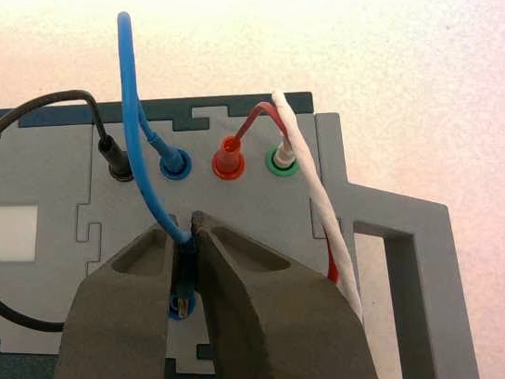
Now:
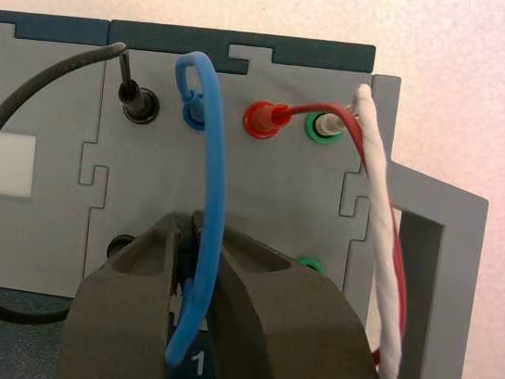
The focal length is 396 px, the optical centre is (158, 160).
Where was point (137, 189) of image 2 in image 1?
[128, 239]
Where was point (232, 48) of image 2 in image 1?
[193, 111]
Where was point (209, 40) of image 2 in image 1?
[173, 107]
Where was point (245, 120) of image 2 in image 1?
[213, 165]
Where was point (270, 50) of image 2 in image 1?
[225, 107]
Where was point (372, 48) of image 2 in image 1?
[309, 94]
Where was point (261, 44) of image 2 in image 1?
[217, 104]
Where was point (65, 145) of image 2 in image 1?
[63, 208]
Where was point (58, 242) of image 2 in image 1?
[60, 299]
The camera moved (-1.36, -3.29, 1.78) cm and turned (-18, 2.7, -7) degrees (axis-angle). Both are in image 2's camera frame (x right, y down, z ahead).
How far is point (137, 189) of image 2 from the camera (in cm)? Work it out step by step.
Match in image 1: (128, 239)
Lens distortion: small
With the camera's turn undone = (128, 239) rotated by (18, -2.7, 7) degrees = (108, 108)
Shift in y = 108 − 189 = -81 px
Pixels from centre = 108 − 160 = -52 px
Depth = (focal length × move down − pixels from centre × move ahead) / shift = (396 × (-3.29) − (-52) × 1.78) / (-81) = (-1302.84 − (-92.56)) / (-81) = -1210.28 / (-81) = 14.9 cm
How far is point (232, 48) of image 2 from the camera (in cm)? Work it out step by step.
Match in image 1: (193, 111)
Lens distortion: small
With the camera's turn undone = (193, 111) rotated by (18, -2.7, 7) degrees = (191, -20)
Shift in y = -20 − 48 = -68 px
Pixels from centre = -20 − 160 = -180 px
Depth = (focal length × move down − pixels from centre × move ahead) / shift = (396 × (-3.29) − (-180) × 1.78) / (-68) = (-1302.84 − (-320.4)) / (-68) = -982.44 / (-68) = 14.4 cm
